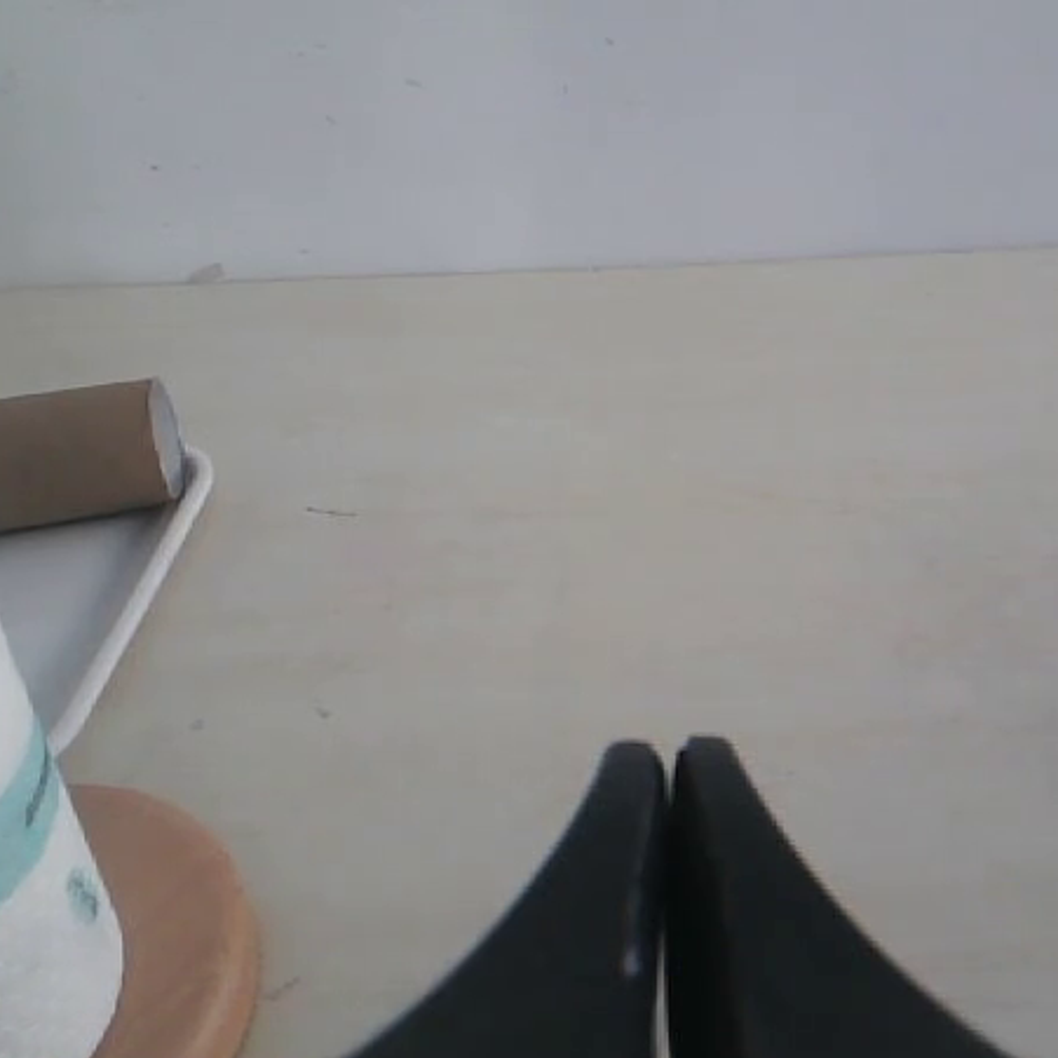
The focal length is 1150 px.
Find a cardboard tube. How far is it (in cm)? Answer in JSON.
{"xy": [85, 451], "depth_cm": 43.7}
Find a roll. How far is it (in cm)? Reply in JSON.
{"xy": [29, 951], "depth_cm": 22.4}
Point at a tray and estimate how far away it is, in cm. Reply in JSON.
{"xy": [76, 587], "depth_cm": 42.6}
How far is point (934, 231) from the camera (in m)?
0.656
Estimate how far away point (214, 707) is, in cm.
37.2
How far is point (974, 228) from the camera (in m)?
0.657
